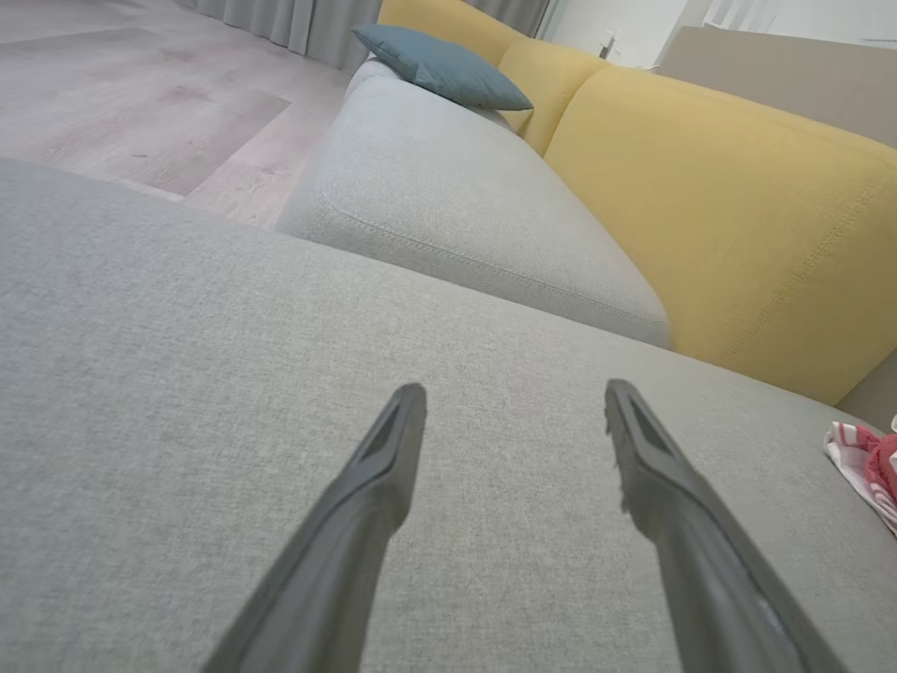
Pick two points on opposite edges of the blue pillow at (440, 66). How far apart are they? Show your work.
Real span ≈ 65.9 cm
Opposite edges: (356, 28), (531, 107)
Apparent span = √((531 - 356)² + (107 - 28)²) = 192 px
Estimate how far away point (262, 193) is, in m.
1.187
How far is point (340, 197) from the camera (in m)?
0.519
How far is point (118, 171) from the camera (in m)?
0.975
